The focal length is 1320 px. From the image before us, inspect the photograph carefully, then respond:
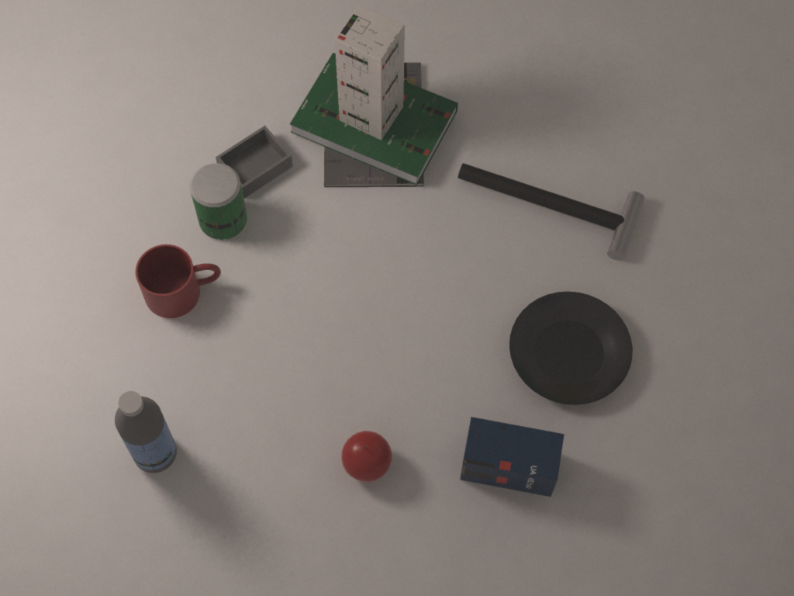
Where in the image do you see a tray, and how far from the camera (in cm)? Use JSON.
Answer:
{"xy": [257, 160], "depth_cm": 206.3}

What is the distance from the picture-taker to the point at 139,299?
196.2cm

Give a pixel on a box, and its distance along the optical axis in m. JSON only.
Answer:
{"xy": [512, 456], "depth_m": 1.777}

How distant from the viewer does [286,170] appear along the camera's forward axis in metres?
2.057

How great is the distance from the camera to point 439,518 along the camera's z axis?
1.822m

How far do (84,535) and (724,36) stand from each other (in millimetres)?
1283

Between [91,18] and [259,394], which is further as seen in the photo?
[91,18]

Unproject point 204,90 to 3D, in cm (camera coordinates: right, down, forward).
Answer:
(-31.0, -33.4, 212.2)

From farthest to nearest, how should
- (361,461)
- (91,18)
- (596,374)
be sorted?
(91,18), (596,374), (361,461)

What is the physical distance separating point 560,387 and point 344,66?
561mm

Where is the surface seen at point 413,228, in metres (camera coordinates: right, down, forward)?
(0.026, -0.106, 2.016)

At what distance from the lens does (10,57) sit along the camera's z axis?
2.147 meters

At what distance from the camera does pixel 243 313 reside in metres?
1.953

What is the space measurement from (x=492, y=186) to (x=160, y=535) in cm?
72.0

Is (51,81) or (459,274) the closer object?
(459,274)

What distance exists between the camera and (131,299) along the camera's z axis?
196.1 cm

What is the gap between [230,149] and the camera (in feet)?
6.680

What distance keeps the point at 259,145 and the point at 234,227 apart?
6.53 inches

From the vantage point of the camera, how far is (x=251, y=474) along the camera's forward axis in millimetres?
1847
